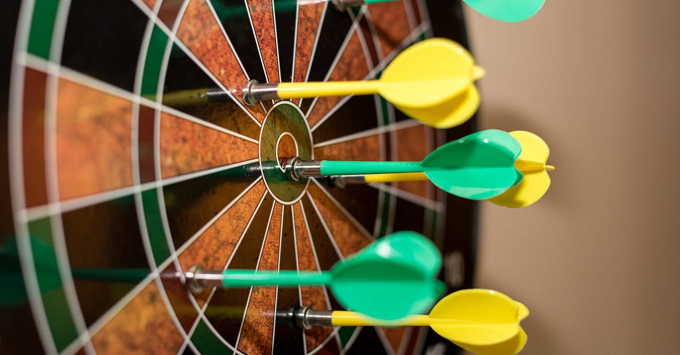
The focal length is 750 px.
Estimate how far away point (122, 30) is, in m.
0.260
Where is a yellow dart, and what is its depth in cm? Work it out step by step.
Position in the image: (402, 85)
Edge pixels: (243, 91), (484, 73)
Size in pixels = √((484 − 243)² + (91 − 73)²) = 242 px
Actual size ≈ 8.4 cm
Depth = focal length × actual size / size in pixels = 750 × 8.4 / 242 = 26.0 cm
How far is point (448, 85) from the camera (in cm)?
25.4
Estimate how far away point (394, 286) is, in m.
0.242
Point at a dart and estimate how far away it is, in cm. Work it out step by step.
Position in the image: (356, 278)
Edge pixels: (189, 282), (436, 274)
Size in pixels = √((436 − 189)² + (282 − 274)²) = 247 px
Actual size ≈ 8.0 cm
Depth = focal length × actual size / size in pixels = 750 × 8.0 / 247 = 24.3 cm
